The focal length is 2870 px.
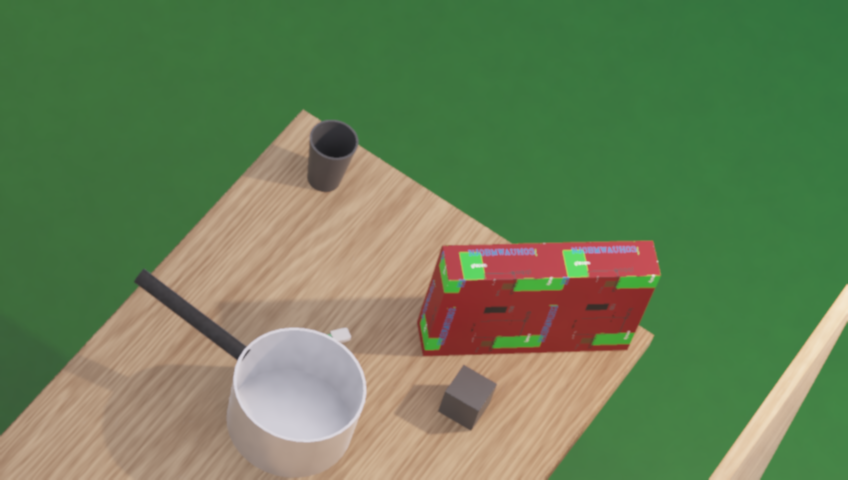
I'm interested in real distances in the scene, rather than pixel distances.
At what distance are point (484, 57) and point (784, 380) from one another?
5.059ft

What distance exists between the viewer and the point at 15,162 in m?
4.62

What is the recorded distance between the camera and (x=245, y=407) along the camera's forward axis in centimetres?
371.8

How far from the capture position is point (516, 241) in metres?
4.71

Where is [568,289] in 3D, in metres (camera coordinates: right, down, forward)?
(0.188, 0.064, 3.731)

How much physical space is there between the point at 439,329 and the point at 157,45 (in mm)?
1227

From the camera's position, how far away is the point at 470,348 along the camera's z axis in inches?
150.32

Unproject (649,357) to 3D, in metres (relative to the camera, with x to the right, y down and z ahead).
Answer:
(0.364, 0.190, 4.630)

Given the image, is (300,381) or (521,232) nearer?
(300,381)

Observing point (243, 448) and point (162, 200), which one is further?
point (162, 200)

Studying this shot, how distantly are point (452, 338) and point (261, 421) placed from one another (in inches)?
11.05

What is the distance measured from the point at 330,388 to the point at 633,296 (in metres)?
0.42

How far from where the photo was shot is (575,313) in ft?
12.41

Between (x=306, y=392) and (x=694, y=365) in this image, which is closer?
(x=306, y=392)

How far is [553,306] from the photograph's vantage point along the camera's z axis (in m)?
3.76

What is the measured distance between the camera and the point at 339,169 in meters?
3.89

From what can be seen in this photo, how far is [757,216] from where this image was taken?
483.5 cm
